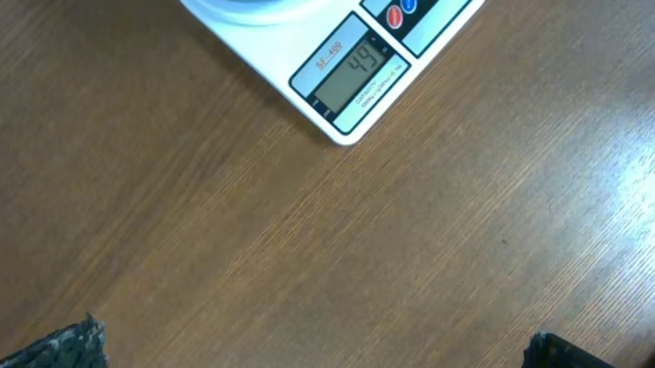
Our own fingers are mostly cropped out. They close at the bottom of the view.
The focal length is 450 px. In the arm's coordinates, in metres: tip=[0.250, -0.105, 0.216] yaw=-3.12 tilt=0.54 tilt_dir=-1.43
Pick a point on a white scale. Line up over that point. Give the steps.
White scale: at (340, 42)
Going straight down, the gripper lands at: (341, 267)
Gap right in the picture ≈ -0.002 m
Gap up in the picture ≈ 0.154 m
Picture right, in the arm's axes = (cos(yaw), sin(yaw)) = (cos(-3.12), sin(-3.12)) = (-1.000, -0.022)
Picture up, in the arm's axes = (-sin(yaw), cos(yaw)) = (0.022, -1.000)
Move = gap right × picture right + gap up × picture up = -0.002 × (-1.000, -0.022) + 0.154 × (0.022, -1.000) = (0.005, -0.154) m
New position = tip + move = (0.250, -0.105) + (0.005, -0.154) = (0.255, -0.259) m
Length of the move = √(0.005² + (-0.154)²) = 0.154 m
Already lined up (within 0.02 m)? 0.154 ≥ 0.02, so no
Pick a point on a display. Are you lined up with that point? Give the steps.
Display: at (362, 63)
Going straight down, the gripper lands at: (341, 267)
Gap right in the picture ≈ 0.014 m
Gap up in the picture ≈ 0.140 m
Picture right, in the arm's axes = (cos(yaw), sin(yaw)) = (cos(-3.12), sin(-3.12)) = (-1.000, -0.022)
Picture up, in the arm's axes = (-sin(yaw), cos(yaw)) = (0.022, -1.000)
Move = gap right × picture right + gap up × picture up = 0.014 × (-1.000, -0.022) + 0.140 × (0.022, -1.000) = (-0.011, -0.140) m
New position = tip + move = (0.250, -0.105) + (-0.011, -0.140) = (0.239, -0.245) m
Length of the move = √((-0.011)² + (-0.140)²) = 0.140 m
Lined up (within 0.02 m)? 0.140 ≥ 0.02, so no
